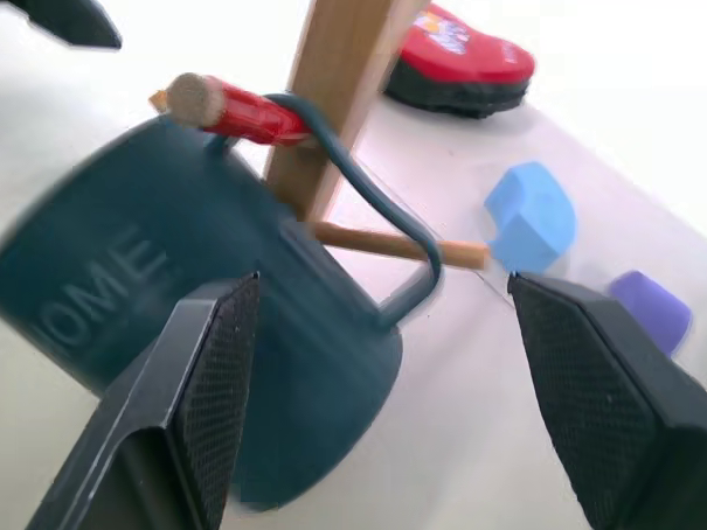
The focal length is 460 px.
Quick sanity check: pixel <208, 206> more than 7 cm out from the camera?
yes
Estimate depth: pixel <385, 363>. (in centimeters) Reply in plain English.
About 15.5 cm.
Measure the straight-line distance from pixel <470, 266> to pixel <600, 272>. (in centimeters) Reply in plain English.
Around 25.2 cm.
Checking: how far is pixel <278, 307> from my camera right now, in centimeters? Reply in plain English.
Pixel <278, 307> sits about 13.4 cm away.
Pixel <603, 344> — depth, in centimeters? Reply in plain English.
Close to 6.9 cm.
